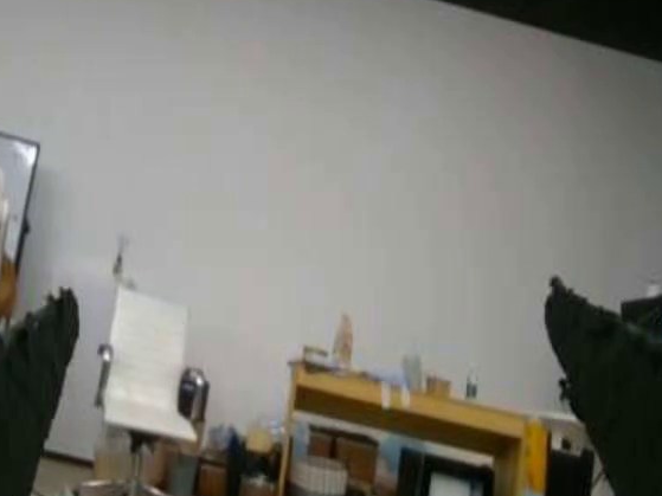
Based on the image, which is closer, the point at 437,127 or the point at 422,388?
the point at 422,388

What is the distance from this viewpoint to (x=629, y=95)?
5.029m

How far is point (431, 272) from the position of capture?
14.680 ft

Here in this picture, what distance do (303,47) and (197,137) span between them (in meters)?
0.991

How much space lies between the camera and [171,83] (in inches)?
170.36

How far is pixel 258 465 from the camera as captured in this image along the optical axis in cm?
319.2

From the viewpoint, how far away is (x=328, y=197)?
14.485 feet

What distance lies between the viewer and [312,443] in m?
3.631

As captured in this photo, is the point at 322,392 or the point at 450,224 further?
the point at 450,224

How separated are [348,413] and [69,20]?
301.3 cm

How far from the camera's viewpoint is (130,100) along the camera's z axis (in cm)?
424.6

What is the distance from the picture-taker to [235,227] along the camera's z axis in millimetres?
4240

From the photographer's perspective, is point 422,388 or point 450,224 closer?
point 422,388

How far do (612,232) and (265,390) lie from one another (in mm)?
2900

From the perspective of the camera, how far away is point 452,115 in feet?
15.468

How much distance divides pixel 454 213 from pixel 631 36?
193.1 centimetres

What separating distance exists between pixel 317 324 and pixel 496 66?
2.141m

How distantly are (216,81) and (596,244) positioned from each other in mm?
3113

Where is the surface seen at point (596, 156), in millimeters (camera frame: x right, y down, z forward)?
(2089, -528, 4887)

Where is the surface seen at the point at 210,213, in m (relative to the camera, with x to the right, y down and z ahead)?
(-0.905, -0.187, 4.221)

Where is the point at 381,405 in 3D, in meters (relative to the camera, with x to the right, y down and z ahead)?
(0.283, 0.684, 3.308)
